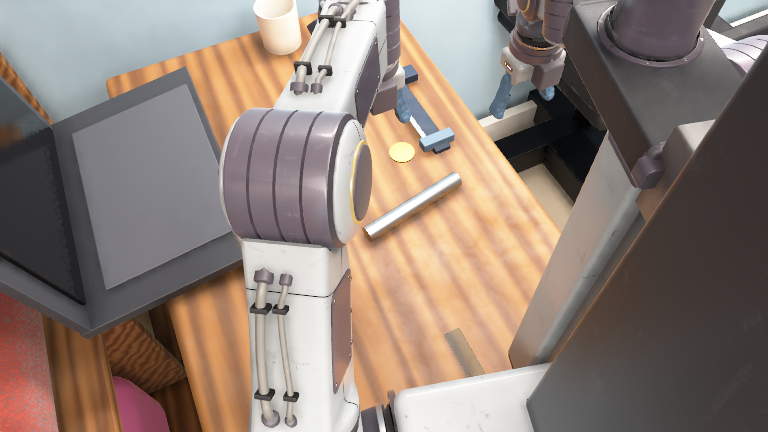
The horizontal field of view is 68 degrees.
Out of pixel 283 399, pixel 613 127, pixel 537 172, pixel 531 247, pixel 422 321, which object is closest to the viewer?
pixel 613 127

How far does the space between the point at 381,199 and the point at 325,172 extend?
2.009 ft

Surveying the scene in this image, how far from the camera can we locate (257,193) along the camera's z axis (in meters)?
0.332

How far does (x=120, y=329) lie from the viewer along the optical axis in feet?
4.024

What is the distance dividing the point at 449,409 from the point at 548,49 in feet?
1.576

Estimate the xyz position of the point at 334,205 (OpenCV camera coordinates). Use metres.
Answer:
(-0.029, -0.006, 0.330)

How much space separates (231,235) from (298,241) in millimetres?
542

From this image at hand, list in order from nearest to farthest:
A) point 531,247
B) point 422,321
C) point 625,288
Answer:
point 625,288, point 422,321, point 531,247

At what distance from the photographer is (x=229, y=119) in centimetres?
104.0

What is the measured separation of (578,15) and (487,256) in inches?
23.84

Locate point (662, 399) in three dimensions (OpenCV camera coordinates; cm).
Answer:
(10.8, 7.1, 22.0)

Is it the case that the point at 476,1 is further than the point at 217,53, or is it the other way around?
the point at 476,1

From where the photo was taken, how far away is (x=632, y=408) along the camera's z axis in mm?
247

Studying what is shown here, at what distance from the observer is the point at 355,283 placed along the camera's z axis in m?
0.853

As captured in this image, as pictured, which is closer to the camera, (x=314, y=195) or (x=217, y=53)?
(x=314, y=195)

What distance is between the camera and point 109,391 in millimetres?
928

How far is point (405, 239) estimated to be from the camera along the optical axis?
892 millimetres

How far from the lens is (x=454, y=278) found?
2.799 ft

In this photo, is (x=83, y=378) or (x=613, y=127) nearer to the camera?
(x=613, y=127)

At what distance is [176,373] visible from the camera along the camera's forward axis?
4.919ft

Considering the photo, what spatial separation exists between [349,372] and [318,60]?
235mm

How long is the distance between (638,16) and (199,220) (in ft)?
2.450

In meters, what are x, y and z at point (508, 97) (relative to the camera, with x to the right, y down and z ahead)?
(0.172, -0.164, 0.790)
